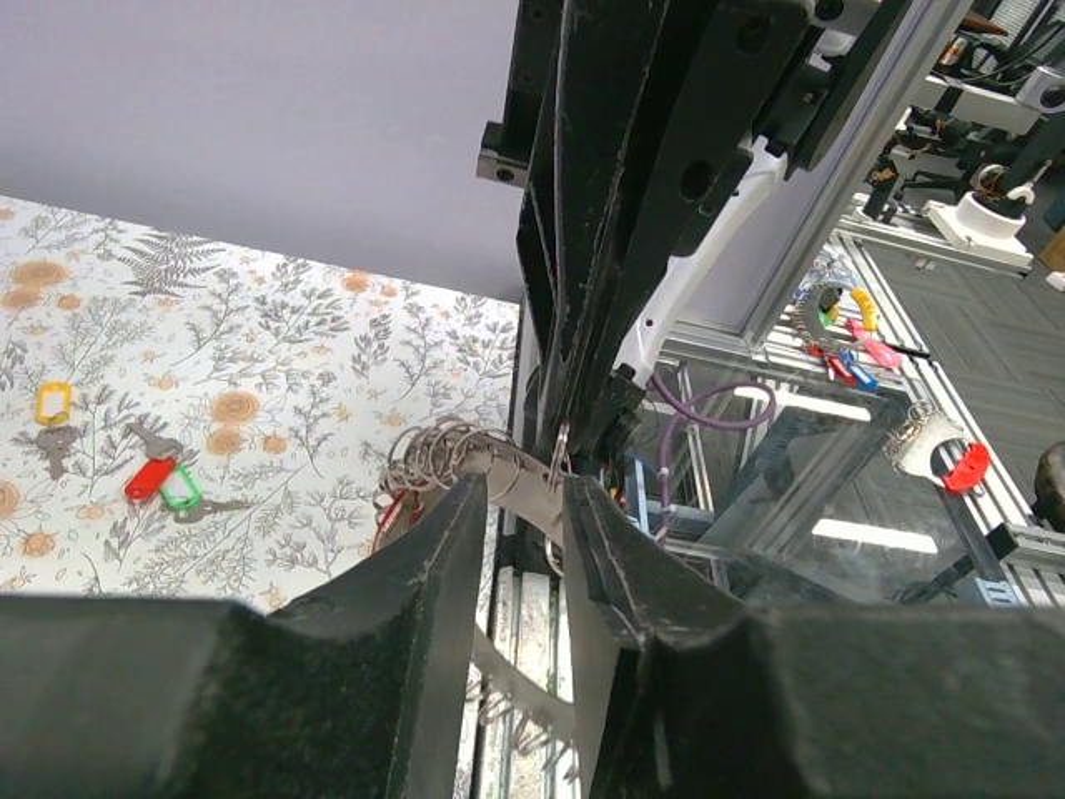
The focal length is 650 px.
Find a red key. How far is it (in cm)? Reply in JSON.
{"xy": [153, 473], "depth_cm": 49.6}
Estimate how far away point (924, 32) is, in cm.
58.4
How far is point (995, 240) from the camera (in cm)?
119.4
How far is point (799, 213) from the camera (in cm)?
72.7
